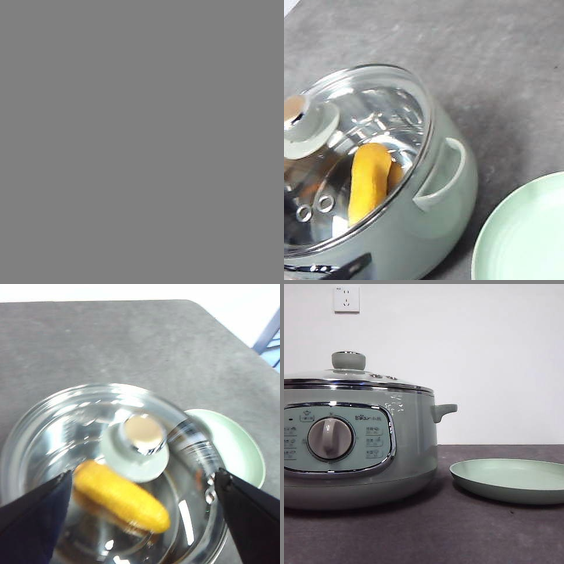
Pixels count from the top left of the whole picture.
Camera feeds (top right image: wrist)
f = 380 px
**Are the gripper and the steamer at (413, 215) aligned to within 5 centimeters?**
no

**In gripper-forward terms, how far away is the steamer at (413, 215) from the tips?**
Around 0.205 meters forward.

